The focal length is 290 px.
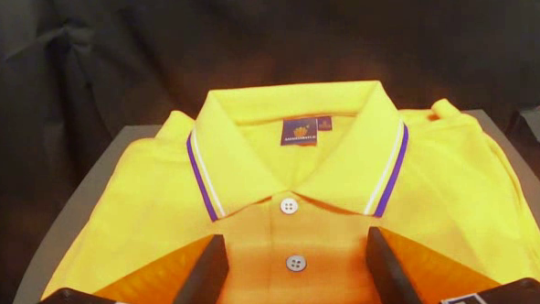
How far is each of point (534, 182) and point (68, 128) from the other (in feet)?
2.720

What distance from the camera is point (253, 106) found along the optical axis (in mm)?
242

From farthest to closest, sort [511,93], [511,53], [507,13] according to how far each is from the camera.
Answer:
[511,93] → [511,53] → [507,13]

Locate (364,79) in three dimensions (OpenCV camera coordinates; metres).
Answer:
(0.227, -0.198, 0.666)

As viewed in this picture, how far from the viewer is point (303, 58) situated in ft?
2.102

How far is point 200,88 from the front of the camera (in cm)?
72.6

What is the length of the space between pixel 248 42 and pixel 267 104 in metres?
0.454

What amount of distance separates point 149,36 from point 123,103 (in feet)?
0.683

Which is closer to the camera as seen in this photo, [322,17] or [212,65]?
[322,17]

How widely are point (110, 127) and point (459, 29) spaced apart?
933 millimetres

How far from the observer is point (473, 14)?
1.646 feet

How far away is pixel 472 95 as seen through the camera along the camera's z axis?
0.665 meters

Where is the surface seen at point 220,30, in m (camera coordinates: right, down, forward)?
(-0.117, -0.309, 0.607)

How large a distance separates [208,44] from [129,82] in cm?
24.1

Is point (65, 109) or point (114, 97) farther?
point (114, 97)

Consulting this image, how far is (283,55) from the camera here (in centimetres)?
64.1

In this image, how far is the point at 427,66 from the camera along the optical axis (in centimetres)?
62.2

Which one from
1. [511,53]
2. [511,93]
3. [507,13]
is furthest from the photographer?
[511,93]

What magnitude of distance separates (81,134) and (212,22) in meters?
0.454

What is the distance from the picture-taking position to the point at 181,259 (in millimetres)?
123

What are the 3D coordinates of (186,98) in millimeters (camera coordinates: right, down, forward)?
(-223, -158, 751)

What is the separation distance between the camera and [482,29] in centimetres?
52.6

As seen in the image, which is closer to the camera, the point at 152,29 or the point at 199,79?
the point at 152,29
